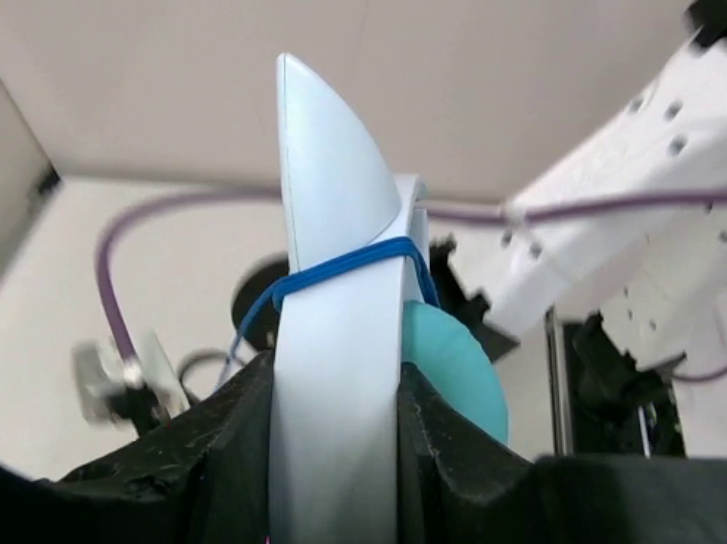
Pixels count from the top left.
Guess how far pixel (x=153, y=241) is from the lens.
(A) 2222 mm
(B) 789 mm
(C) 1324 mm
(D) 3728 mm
(B)
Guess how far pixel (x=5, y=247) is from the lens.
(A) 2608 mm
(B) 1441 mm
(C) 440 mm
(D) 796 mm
(D)
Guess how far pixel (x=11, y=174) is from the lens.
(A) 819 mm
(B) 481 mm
(A)
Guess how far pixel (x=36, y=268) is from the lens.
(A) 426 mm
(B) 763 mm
(B)
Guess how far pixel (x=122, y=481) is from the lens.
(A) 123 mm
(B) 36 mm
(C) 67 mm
(C)
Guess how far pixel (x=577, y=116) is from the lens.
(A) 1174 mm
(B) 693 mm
(B)
